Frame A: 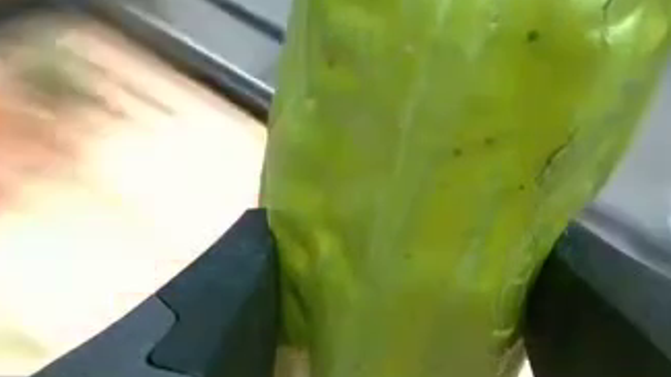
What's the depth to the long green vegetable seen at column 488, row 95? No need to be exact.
About 76 mm.
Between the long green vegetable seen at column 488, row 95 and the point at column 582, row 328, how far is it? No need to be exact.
About 30 mm.
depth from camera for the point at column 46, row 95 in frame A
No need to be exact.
About 555 mm.
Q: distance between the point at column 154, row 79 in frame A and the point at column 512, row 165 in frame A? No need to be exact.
About 541 mm.
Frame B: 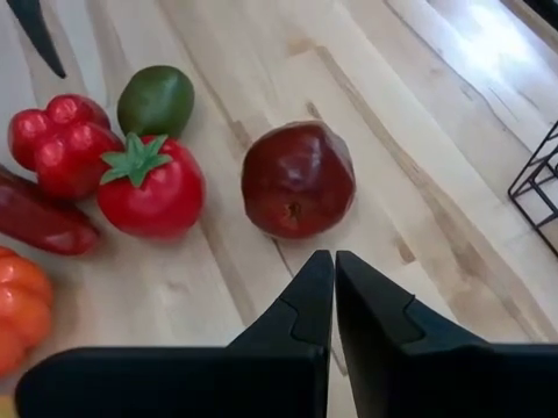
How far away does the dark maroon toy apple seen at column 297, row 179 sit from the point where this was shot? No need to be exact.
About 224 mm.
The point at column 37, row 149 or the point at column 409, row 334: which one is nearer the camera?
The point at column 409, row 334.
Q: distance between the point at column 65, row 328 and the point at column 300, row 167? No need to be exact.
About 191 mm.
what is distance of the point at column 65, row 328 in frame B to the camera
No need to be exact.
About 262 mm.
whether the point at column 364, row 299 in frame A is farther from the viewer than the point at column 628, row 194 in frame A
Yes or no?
No.
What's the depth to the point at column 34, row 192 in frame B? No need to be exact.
About 272 mm.
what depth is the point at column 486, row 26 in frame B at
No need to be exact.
About 370 mm.
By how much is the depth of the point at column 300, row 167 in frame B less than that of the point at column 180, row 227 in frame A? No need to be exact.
238 mm.
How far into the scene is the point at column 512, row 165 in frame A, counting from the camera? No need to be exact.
About 80 mm.
